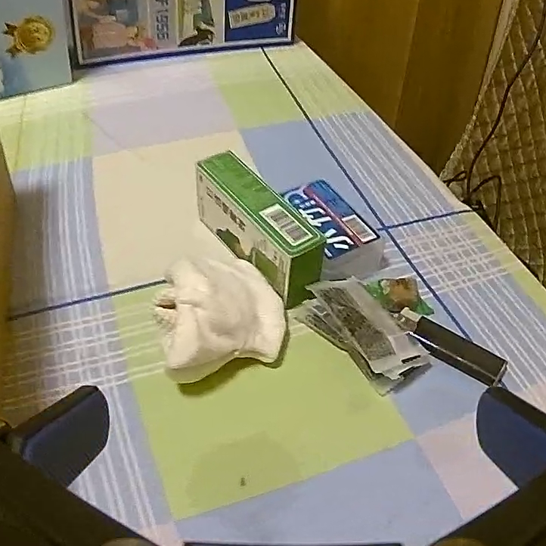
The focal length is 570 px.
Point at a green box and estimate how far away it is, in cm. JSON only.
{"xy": [260, 221], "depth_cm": 37.0}
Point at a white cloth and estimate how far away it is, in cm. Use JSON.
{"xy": [226, 320], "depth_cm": 32.8}
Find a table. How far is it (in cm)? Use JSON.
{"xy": [234, 116], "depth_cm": 56.5}
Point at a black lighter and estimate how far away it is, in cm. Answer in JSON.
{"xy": [460, 354], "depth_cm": 35.7}
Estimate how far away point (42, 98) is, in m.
0.57
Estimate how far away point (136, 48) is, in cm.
63.6
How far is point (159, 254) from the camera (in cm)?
41.9
